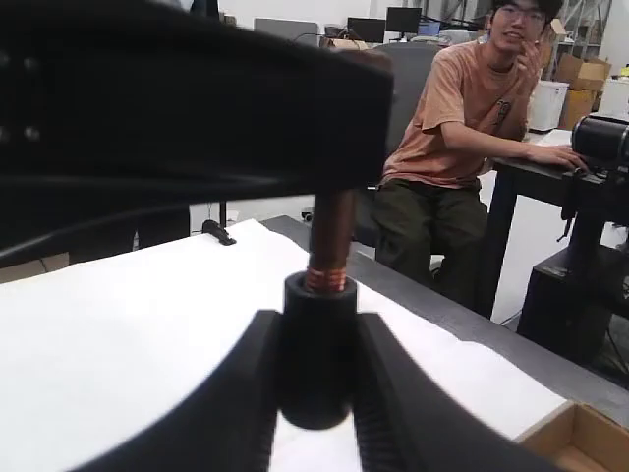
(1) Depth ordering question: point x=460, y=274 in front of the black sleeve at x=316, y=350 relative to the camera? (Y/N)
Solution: N
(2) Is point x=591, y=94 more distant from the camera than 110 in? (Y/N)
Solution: Y
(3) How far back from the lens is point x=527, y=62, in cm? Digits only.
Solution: 150
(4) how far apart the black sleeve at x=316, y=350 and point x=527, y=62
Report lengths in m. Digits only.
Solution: 1.62
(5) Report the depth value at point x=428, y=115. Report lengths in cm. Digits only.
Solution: 155
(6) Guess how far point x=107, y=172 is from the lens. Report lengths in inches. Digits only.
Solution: 3
